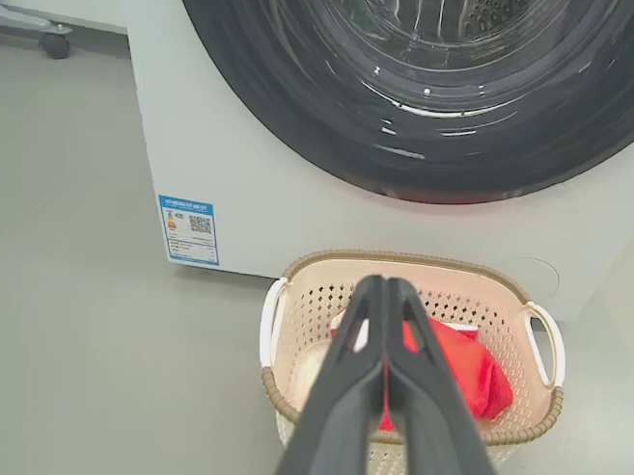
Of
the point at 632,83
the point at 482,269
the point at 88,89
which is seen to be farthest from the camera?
the point at 88,89

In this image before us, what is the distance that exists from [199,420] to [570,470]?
1.318 ft

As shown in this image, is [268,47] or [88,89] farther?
[88,89]

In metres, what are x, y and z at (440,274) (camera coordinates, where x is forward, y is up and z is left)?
(0.531, -0.044, -0.142)

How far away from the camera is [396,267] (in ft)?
1.74

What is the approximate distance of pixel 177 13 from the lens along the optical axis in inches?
17.11

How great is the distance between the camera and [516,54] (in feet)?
1.38

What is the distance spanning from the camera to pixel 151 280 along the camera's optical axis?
0.66 meters

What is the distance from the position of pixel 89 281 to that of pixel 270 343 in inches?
13.39

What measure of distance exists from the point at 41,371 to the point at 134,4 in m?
0.39

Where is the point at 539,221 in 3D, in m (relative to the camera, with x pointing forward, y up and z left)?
(0.510, 0.017, -0.254)

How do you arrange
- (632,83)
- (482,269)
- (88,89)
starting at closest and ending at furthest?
1. (632,83)
2. (482,269)
3. (88,89)

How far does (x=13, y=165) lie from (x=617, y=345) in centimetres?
96.5

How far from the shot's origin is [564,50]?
399mm

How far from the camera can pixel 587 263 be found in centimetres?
53.9

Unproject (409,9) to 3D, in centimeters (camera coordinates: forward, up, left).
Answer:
(43.2, 21.7, -8.7)

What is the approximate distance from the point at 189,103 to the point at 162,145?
0.07 meters

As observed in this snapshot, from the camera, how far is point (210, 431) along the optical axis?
512 mm

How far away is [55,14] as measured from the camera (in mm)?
1085

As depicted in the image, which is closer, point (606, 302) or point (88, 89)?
point (606, 302)

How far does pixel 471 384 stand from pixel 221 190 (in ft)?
1.14

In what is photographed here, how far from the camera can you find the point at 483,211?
51.4 cm
